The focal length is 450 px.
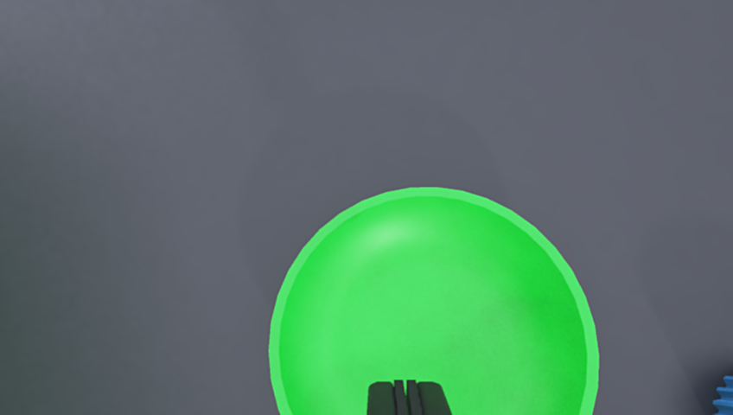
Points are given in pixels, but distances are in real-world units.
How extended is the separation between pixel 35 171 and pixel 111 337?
0.272ft

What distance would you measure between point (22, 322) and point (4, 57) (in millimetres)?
130

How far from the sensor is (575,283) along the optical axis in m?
0.134

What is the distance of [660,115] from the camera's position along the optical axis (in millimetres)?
170

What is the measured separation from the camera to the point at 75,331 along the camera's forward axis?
167mm

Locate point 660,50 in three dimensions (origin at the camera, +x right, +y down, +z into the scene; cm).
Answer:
(11.7, -6.2, 17.9)

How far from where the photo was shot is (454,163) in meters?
0.173

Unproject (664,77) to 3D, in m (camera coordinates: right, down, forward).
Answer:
(0.116, -0.050, 0.175)

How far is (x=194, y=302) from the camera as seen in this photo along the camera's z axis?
0.545 feet

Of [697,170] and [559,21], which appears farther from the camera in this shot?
[559,21]

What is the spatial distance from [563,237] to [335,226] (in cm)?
8.1

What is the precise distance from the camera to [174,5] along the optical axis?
0.701 ft

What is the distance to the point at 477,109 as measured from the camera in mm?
179

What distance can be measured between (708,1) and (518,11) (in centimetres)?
7.5

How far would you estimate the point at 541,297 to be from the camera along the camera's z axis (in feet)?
0.467
